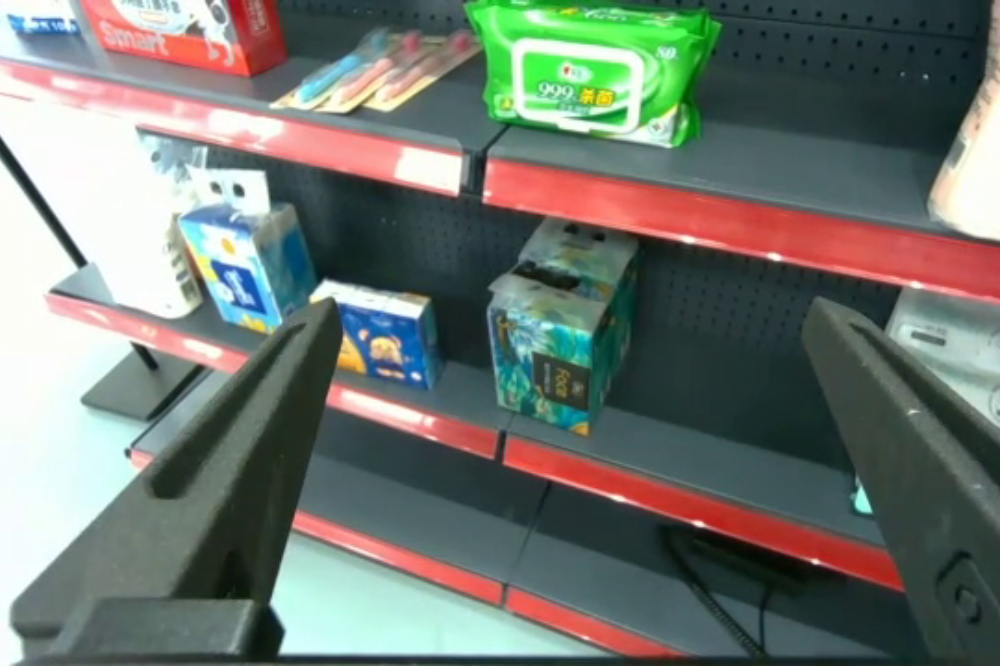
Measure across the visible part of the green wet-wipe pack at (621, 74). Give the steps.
True size: about 17.8 cm
Edges: (487, 65), (694, 79)
Size in the image = sqrt((694 - 487)^2 + (79 - 65)^2) = 207 px
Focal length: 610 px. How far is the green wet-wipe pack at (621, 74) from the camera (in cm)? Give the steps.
Distance = focal length * true size / size in the image = 610 * 17.8 / 207 = 52.5 cm
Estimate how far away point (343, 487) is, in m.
1.097
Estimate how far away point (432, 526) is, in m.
1.050
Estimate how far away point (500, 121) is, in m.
0.573
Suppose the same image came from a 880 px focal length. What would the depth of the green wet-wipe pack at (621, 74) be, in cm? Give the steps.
Distance = focal length * true size / size in the image = 880 * 17.8 / 207 = 75.7 cm
